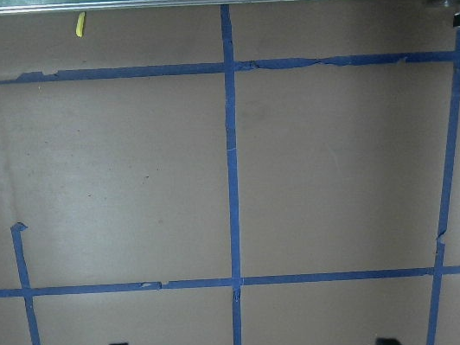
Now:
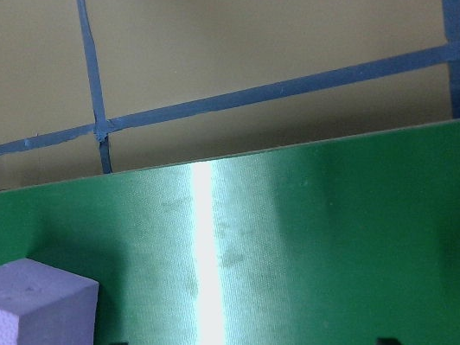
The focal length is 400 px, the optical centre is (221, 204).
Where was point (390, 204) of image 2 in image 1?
out of view
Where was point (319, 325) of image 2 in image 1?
out of view
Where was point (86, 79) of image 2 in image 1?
out of view
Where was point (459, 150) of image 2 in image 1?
out of view
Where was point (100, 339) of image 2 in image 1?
out of view
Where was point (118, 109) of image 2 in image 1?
out of view
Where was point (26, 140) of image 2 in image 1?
out of view
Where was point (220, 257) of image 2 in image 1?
out of view
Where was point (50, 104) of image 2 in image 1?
out of view
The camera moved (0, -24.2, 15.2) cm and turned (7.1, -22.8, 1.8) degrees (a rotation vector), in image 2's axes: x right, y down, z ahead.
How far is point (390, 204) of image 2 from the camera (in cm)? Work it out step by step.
Same point in image 1: out of view, so can't triangulate
Estimated depth ≈ 17.7 cm
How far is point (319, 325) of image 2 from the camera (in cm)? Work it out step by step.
Same point in image 1: out of view, so can't triangulate
Estimated depth ≈ 19.5 cm
